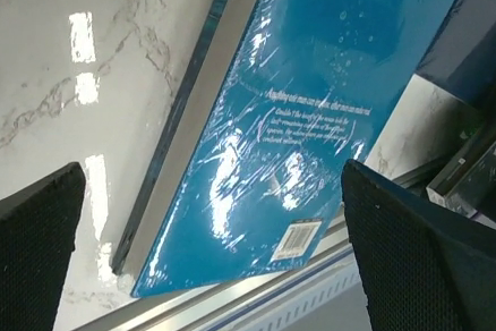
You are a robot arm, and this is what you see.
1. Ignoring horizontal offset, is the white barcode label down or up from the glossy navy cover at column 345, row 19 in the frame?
down
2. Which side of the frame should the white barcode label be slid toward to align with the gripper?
left
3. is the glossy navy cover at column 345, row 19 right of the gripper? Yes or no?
yes
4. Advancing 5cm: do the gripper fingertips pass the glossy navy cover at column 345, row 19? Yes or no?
no
